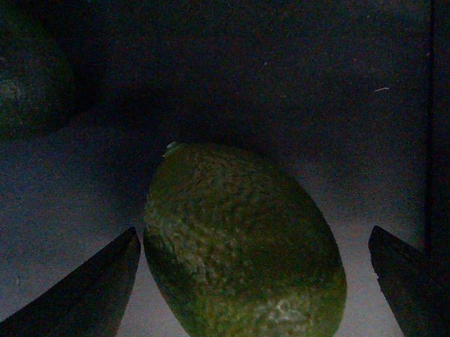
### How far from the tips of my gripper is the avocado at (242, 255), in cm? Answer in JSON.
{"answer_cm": 2.7}

